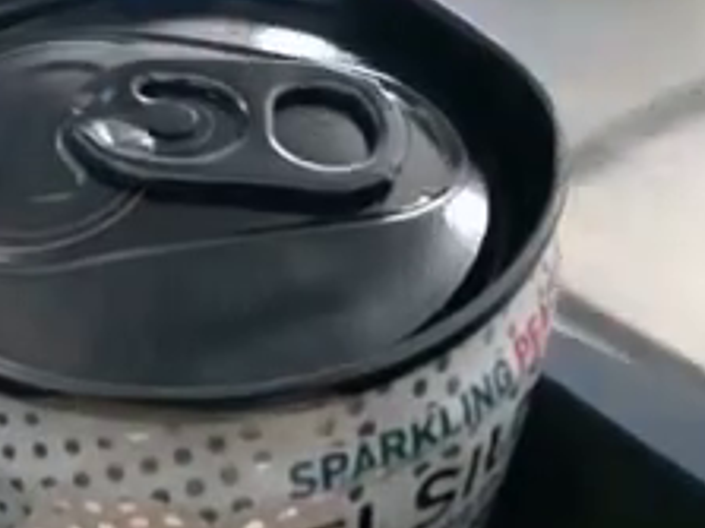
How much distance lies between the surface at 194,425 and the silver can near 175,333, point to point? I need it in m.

Taking depth into account, the surface at 194,425 and the silver can near 175,333 are 0.006 m apart.

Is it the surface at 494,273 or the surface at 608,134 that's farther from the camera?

Between the surface at 608,134 and the surface at 494,273, the one that lies farther from the camera is the surface at 608,134.

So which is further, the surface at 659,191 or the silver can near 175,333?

Of the surface at 659,191 and the silver can near 175,333, the one farther from the camera is the surface at 659,191.

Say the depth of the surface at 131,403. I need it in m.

Looking through the camera, the surface at 131,403 is about 0.060 m away.

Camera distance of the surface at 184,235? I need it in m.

The surface at 184,235 lies at roughly 0.069 m from the camera.

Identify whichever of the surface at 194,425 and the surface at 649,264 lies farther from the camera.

Looking at the surface at 194,425 and the surface at 649,264, the one further back is the surface at 649,264.

